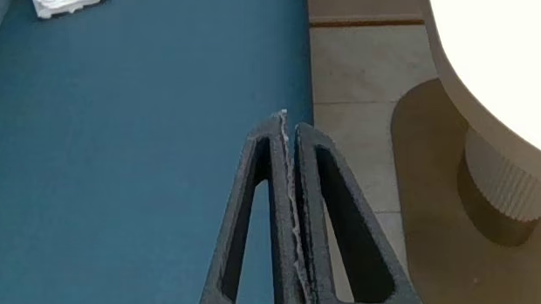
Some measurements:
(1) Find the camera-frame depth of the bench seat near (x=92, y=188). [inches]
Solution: I'd say 24.9 inches.
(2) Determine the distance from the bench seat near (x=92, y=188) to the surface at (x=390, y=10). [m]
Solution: Estimated: 1.110 meters.
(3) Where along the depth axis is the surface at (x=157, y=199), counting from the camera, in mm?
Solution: Depth: 619 millimeters.
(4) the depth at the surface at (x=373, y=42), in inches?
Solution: Maybe 58.8 inches.
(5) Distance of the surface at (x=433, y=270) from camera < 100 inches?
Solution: yes
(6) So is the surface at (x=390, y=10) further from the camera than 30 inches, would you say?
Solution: yes
